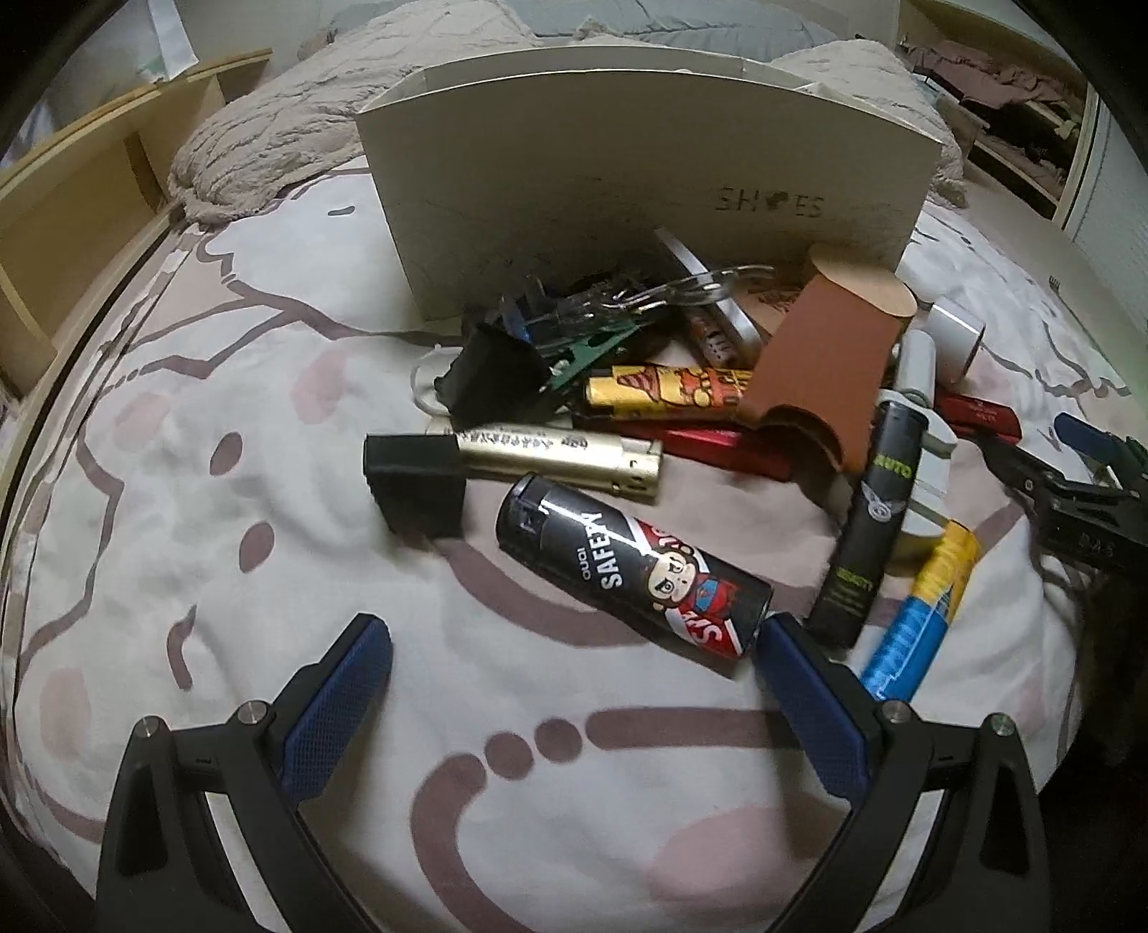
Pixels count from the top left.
Edge to edge, the black lighter spans 27mm.
Between the shoe box and the black lighter, the nearer to the camera turns out to be the black lighter.
The z-distance from the camera to the bedsheet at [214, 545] is 126mm.
